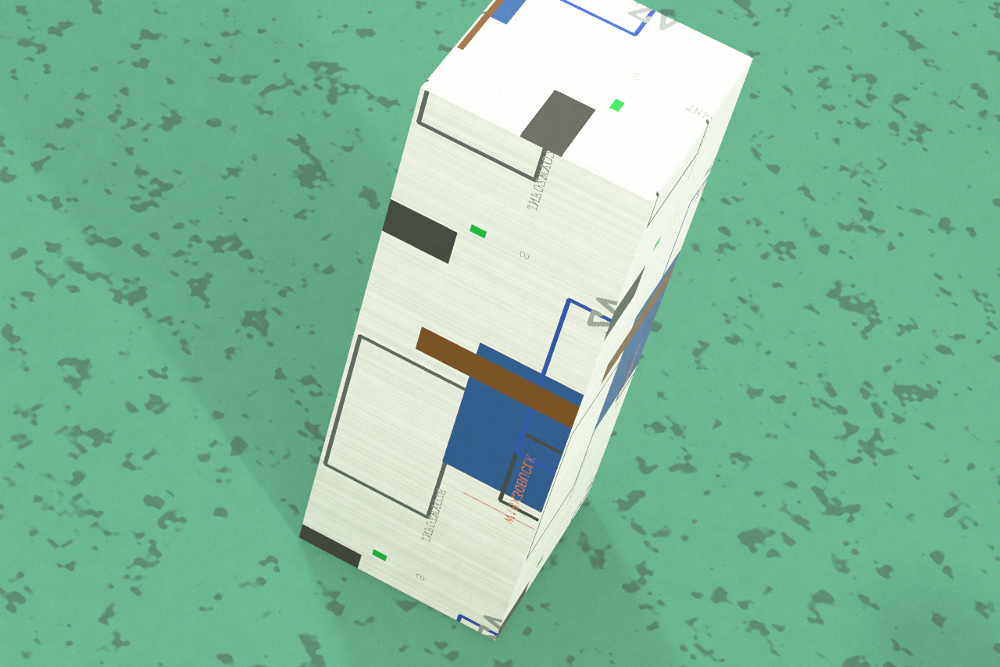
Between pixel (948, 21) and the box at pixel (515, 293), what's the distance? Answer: 16.0 in
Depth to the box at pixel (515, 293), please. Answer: 30.8 in
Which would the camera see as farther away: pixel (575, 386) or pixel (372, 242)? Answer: pixel (372, 242)
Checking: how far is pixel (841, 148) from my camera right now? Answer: 42.0 in
